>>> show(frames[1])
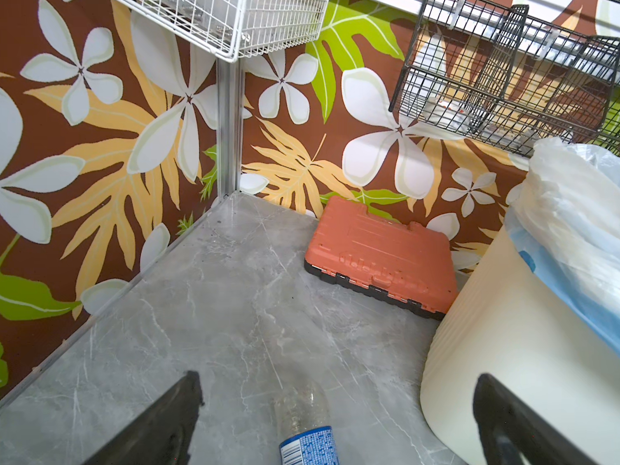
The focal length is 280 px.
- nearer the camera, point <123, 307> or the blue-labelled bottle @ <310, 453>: The blue-labelled bottle @ <310, 453>.
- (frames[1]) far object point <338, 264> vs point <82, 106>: Point <338, 264>.
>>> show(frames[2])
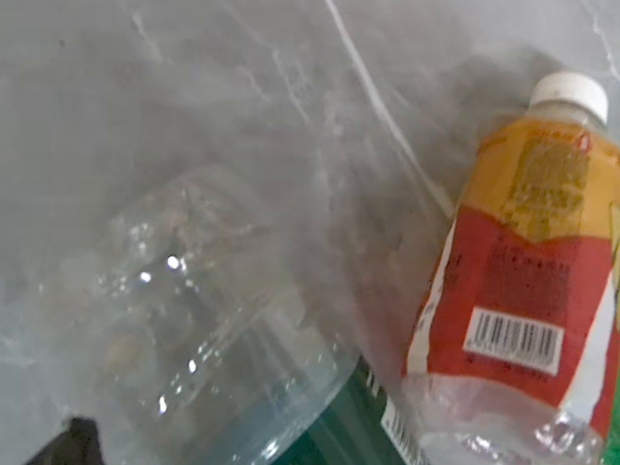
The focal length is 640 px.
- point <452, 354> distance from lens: 7 inches.
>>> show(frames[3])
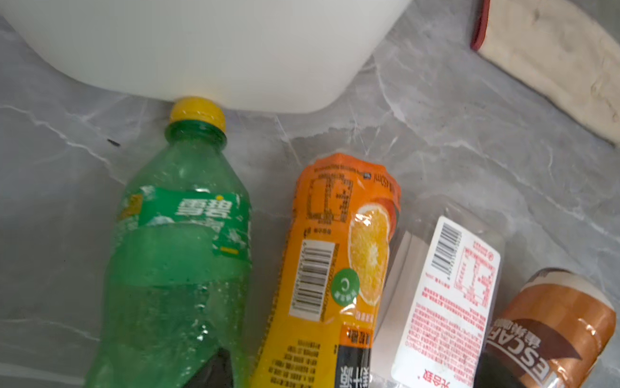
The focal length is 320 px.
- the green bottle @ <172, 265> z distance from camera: 6 inches.
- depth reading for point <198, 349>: 5 inches.
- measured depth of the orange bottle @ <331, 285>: 6 inches.
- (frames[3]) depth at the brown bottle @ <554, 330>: 7 inches.
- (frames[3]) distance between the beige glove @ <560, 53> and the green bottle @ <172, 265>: 16 inches.
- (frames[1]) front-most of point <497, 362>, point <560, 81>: Point <497, 362>.
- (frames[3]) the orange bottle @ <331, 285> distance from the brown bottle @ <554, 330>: 6 inches.
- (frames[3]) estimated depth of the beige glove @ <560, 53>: 12 inches.
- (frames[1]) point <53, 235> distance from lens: 13 inches.
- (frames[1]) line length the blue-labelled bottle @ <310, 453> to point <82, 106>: 15 inches.
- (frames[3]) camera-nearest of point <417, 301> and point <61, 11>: Point <61, 11>.
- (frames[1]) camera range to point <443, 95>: 17 inches.
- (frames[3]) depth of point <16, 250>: 7 inches.
